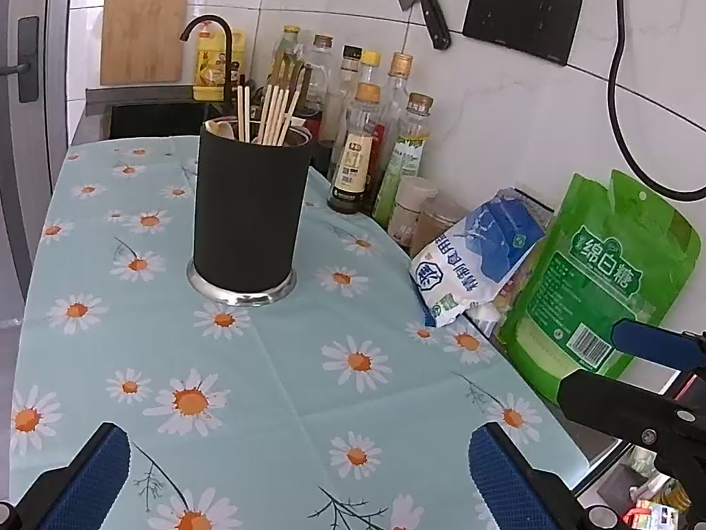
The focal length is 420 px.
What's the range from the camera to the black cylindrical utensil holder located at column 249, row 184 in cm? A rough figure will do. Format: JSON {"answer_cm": 35}
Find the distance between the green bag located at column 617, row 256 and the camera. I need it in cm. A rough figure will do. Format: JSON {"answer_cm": 31}
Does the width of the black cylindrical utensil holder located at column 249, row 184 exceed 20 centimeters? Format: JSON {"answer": false}
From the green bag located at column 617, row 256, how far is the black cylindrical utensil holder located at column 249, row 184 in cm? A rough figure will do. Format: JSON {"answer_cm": 35}
